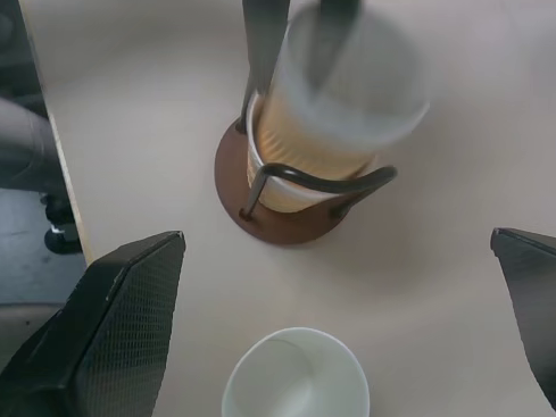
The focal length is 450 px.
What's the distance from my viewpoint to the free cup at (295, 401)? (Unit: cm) 29.9cm
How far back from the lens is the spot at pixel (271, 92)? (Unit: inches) 8.0in
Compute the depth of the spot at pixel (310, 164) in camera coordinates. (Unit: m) 0.212m
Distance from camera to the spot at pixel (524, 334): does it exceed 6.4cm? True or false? true
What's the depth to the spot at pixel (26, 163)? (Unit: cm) 44.5cm
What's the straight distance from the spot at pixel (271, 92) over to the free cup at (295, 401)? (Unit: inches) 8.1in
